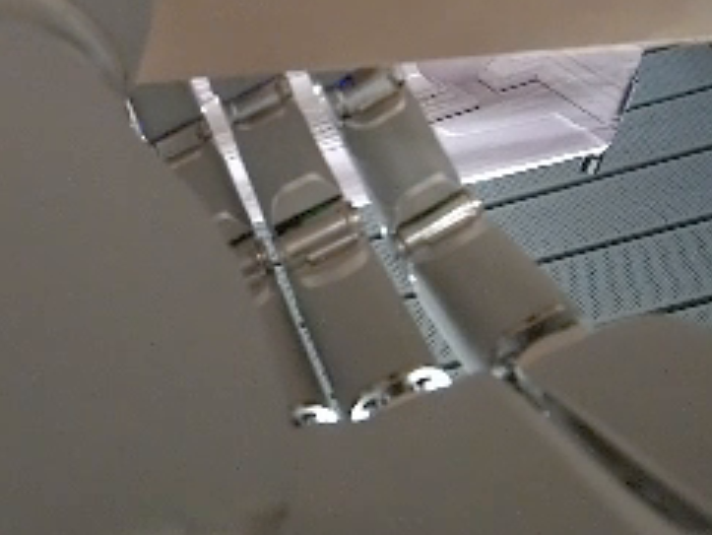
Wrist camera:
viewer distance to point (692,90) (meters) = 2.173
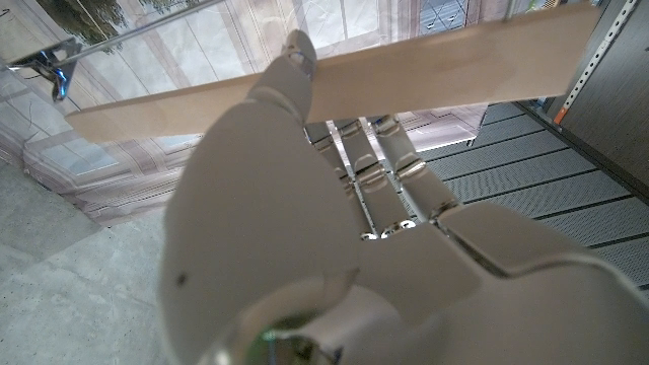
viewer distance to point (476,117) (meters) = 0.763
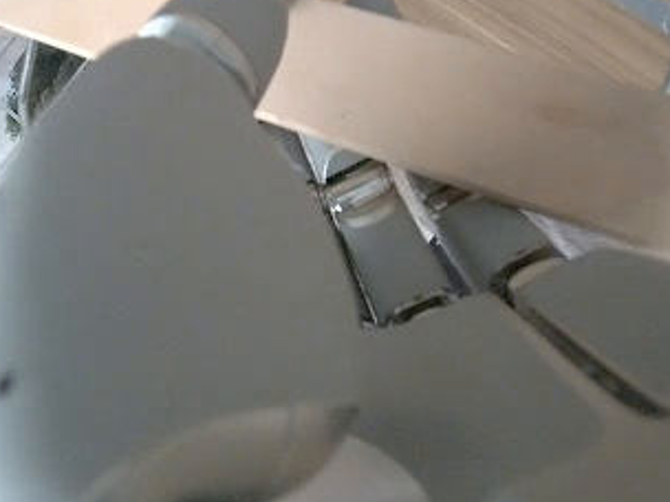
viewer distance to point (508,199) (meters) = 0.120
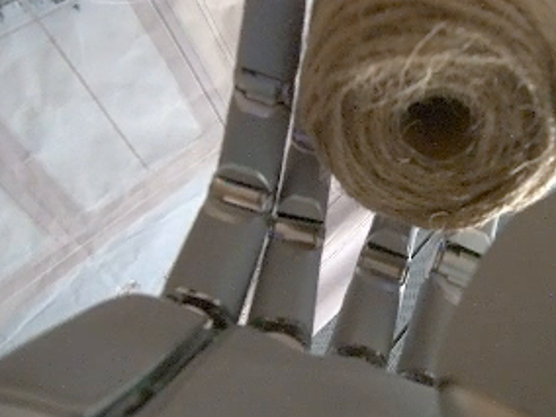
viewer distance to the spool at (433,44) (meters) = 0.080
